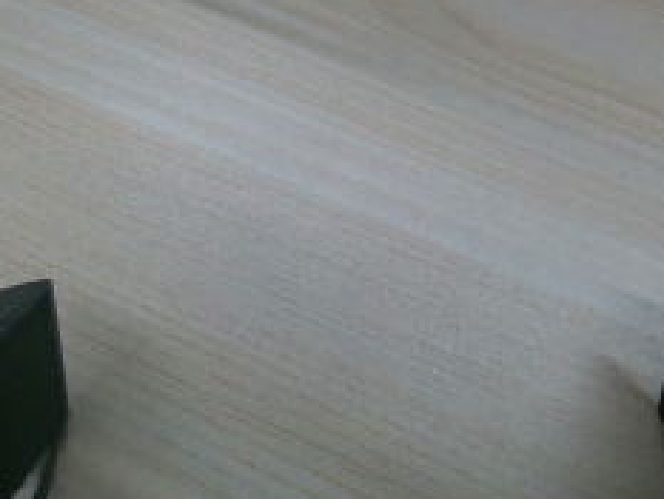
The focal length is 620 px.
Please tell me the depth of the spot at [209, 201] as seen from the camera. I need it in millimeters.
It's roughly 116 mm from the lens.
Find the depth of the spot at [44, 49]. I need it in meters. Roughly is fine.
0.13 m, roughly.
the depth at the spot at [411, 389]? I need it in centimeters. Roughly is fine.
Around 10 cm.
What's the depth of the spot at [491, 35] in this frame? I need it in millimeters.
Roughly 138 mm.
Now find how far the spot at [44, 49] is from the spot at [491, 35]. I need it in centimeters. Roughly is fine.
Straight line: 10 cm.
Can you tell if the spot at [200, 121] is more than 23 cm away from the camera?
No
